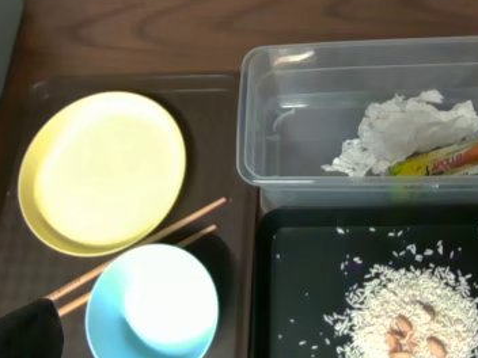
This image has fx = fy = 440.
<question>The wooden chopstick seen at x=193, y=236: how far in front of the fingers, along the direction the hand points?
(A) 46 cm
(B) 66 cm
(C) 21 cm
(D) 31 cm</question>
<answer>D</answer>
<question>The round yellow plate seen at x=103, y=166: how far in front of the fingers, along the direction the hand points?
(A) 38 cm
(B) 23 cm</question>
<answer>A</answer>
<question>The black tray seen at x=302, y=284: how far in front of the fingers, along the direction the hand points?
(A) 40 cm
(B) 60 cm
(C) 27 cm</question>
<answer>C</answer>
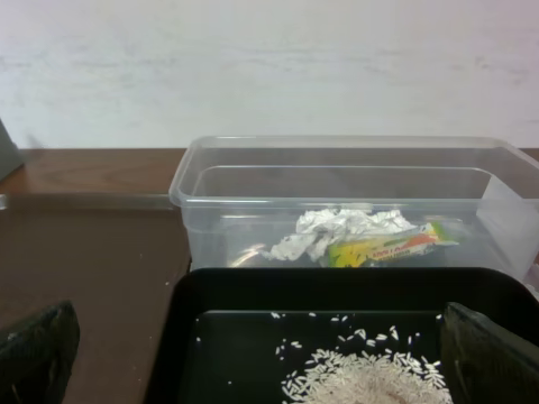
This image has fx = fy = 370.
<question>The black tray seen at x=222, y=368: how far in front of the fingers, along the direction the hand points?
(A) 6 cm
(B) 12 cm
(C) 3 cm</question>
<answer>B</answer>
